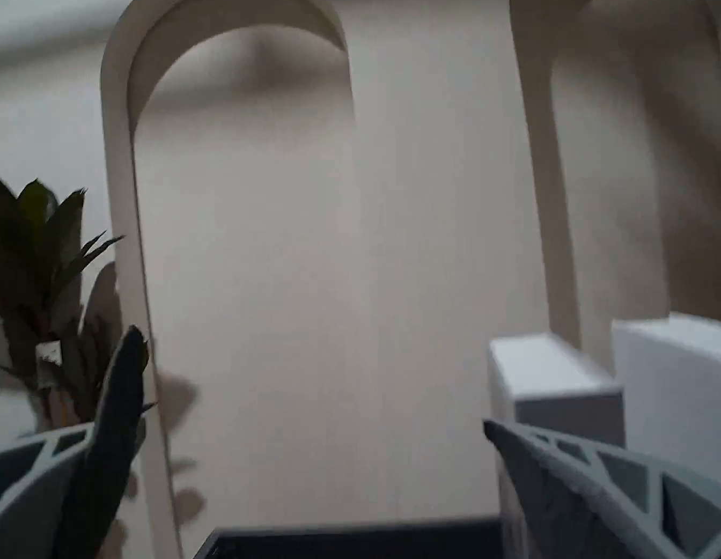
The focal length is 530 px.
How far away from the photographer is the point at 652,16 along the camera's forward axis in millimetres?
1696

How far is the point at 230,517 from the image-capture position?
5.783 feet

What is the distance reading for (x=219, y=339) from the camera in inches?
69.19

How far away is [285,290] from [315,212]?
0.281 metres

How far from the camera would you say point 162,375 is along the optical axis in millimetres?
1770

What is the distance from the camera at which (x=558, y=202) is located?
171.5 centimetres

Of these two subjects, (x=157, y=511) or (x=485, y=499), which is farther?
(x=157, y=511)

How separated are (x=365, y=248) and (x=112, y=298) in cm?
82.1

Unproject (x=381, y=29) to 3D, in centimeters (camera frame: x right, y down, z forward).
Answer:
(6.8, -74.6, 153.4)

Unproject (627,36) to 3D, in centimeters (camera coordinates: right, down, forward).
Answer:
(91.1, -81.8, 170.1)

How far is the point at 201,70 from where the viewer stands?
1.747 meters

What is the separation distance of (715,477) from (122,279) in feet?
5.422

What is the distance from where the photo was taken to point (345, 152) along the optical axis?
1.728m

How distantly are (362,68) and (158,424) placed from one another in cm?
134.1

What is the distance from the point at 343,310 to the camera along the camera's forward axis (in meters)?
1.732

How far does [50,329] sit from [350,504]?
3.656ft

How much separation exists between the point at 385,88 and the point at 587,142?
0.702m

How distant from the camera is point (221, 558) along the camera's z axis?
0.516 m

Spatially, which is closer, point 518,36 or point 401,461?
point 401,461

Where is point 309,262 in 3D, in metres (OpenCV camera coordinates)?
(-0.166, -0.056, 1.737)

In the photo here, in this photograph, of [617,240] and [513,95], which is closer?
[513,95]
